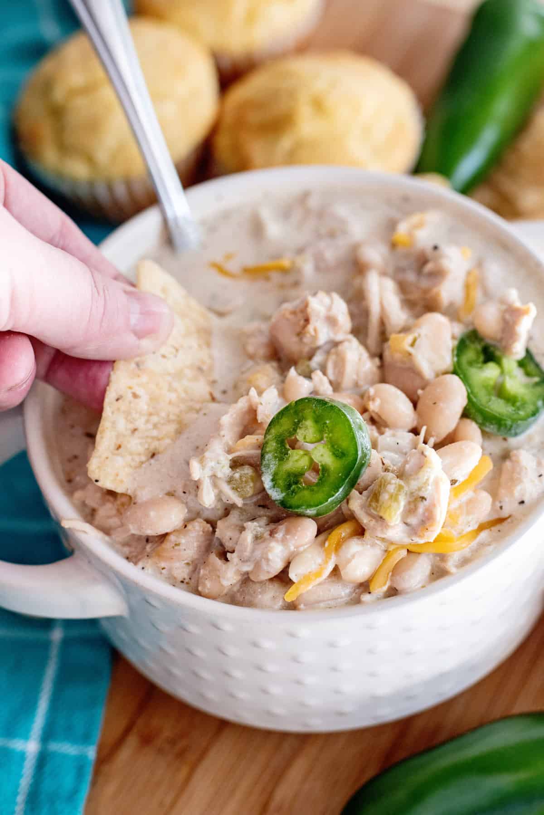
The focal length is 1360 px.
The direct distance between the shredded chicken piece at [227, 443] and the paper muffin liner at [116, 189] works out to 193 mm.
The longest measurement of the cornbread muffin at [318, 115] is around 70 mm.
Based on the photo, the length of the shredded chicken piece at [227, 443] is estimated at 30 mm.
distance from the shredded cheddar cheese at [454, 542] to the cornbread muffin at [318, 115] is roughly 211 mm
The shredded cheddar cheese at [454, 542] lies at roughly 301 mm from the camera.
